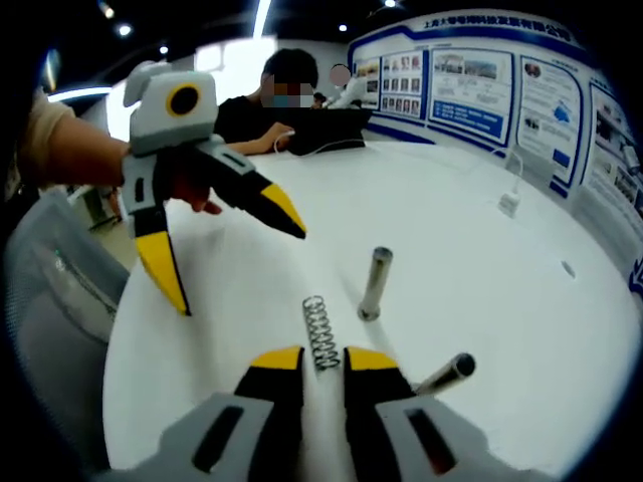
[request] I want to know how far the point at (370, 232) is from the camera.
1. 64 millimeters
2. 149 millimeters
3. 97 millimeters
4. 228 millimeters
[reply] 4
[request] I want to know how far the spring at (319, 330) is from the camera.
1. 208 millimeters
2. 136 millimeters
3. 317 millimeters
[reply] 2
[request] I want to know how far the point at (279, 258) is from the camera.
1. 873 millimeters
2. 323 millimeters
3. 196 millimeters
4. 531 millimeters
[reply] 3
